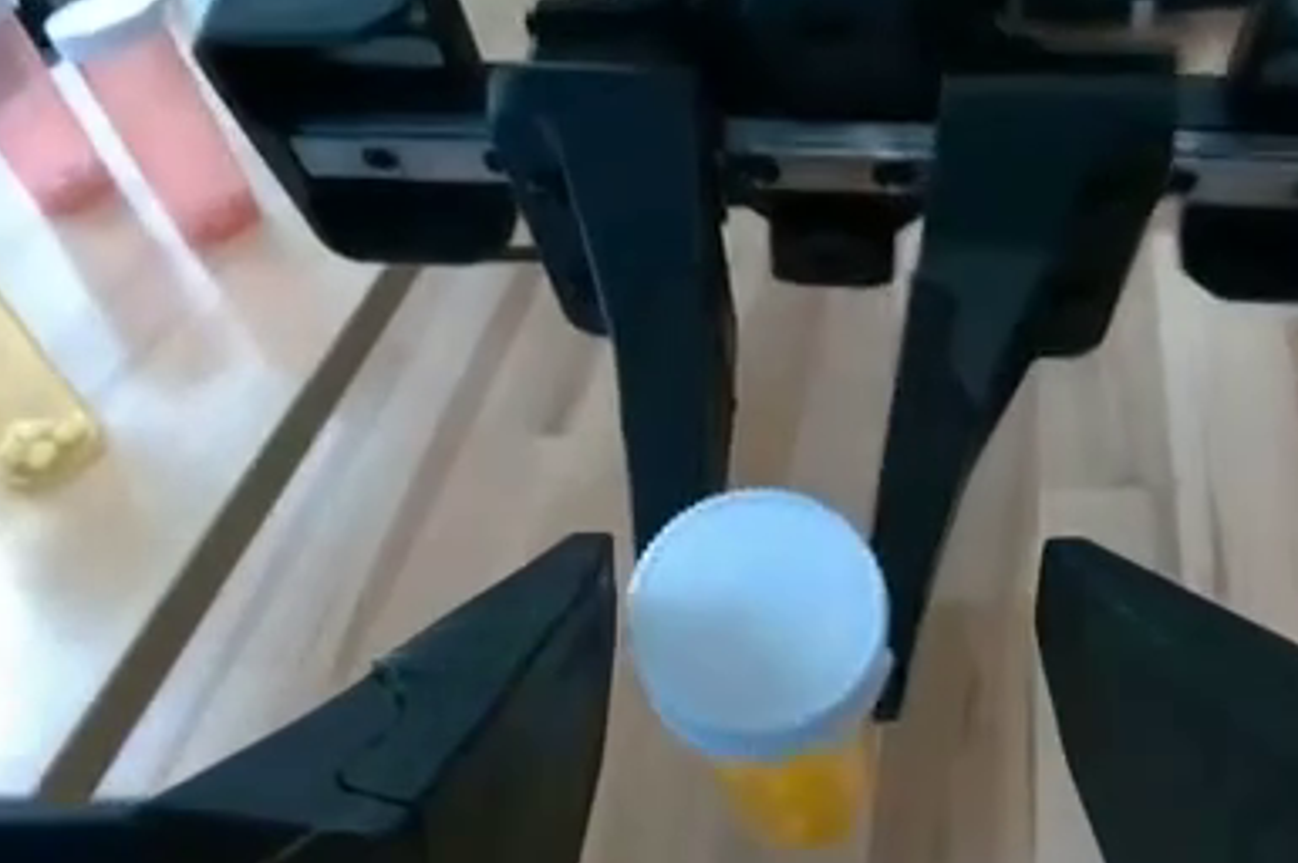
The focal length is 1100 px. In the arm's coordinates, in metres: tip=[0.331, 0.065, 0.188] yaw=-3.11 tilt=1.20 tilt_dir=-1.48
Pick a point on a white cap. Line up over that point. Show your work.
White cap: pixel (760, 605)
Going straight down, the gripper lands at: (849, 590)
Offset right in the picture: about -0.009 m
Offset up in the picture: about -0.001 m
Picture right, in the arm's axes = (cos(yaw), sin(yaw)) = (cos(-3.11), sin(-3.11)) = (-1.000, -0.032)
Picture up, in the arm's axes = (-sin(yaw), cos(yaw)) = (0.032, -1.000)
Move = offset right * picture right + offset up * picture up = -0.009 * (-1.000, -0.032) + (-0.001) * (0.032, -1.000) = (0.009, 0.001) m
New position = tip + move = (0.331, 0.065) + (0.009, 0.001) = (0.340, 0.066) m
Distance to move = sqrt(0.009^2 + 0.001^2) = 0.009 m
Lined up before moving (within 0.02 m)? 0.009 < 0.02, so yes
